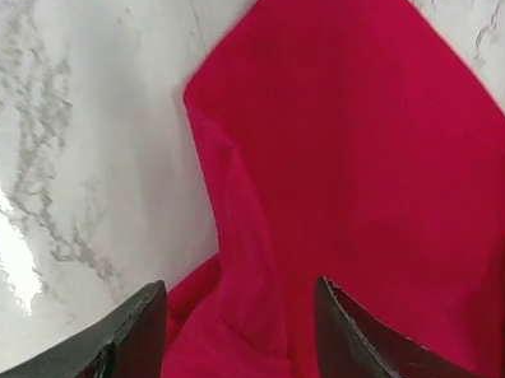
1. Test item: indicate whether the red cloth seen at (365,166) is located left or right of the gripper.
Right, that's it.
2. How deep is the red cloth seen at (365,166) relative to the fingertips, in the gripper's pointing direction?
It's 6.4cm.
